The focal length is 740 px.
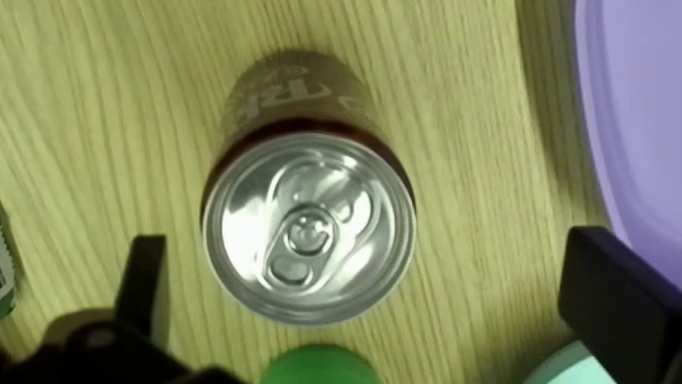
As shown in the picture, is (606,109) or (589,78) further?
(606,109)

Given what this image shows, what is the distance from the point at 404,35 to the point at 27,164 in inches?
6.11

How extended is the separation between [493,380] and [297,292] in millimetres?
167

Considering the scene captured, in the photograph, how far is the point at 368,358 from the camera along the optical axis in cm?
32.4

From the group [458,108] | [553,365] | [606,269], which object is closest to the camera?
[606,269]

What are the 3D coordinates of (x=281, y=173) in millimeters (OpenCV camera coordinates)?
(-15, -5, 183)

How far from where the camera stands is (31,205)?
0.939 ft

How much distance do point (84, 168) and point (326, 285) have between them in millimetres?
136

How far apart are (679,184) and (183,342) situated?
8.17 inches

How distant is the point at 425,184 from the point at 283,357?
0.10 m

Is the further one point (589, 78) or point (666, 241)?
point (666, 241)

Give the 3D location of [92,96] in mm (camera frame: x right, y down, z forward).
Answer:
(-96, -37, 273)

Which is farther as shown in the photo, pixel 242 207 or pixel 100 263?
pixel 100 263

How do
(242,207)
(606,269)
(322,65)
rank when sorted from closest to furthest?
(606,269) → (242,207) → (322,65)

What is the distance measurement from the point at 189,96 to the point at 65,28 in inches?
2.08

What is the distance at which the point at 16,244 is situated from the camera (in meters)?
0.29

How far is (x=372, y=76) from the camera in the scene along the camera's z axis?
28.0 centimetres

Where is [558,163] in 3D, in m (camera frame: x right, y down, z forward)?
(0.082, -0.011, 0.300)

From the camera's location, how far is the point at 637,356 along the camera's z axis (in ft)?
0.46

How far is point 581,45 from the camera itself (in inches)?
9.89

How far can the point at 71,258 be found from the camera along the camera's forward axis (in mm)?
296

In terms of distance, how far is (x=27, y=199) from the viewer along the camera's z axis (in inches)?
11.22

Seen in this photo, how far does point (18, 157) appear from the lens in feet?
0.91
